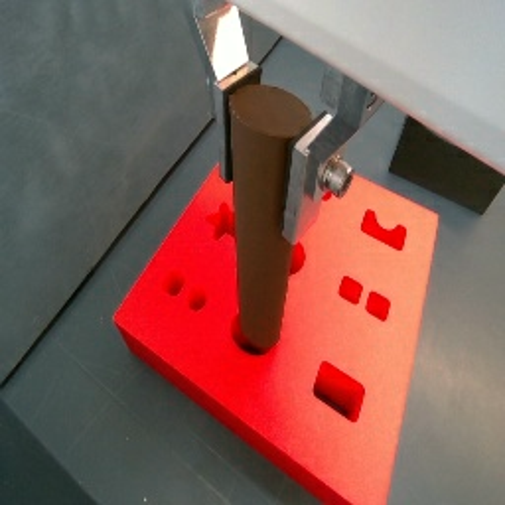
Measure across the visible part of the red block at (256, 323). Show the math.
True span ~ 24.1 cm
Endpoints: (126, 299), (413, 353)
Span in pixels = sqrt((413 - 126)**2 + (353 - 299)**2) = 292 px
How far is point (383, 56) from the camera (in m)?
0.07
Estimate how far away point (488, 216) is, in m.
0.38
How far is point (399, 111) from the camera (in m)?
0.47
